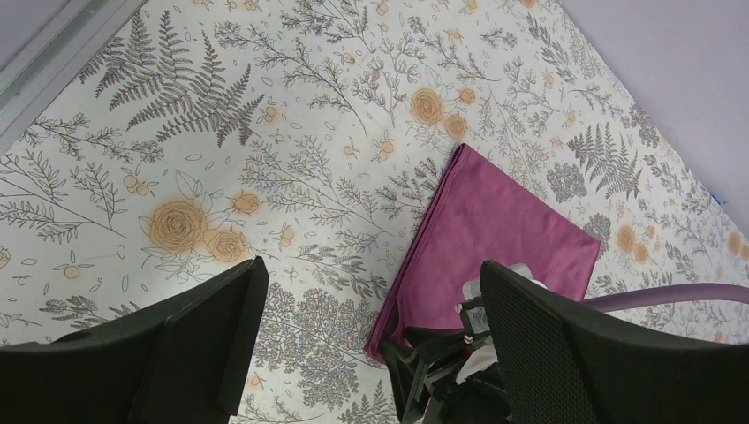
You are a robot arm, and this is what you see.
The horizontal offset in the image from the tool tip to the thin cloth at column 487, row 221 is 12.8 cm to the right.
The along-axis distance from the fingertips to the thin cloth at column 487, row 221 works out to 19.0 cm.
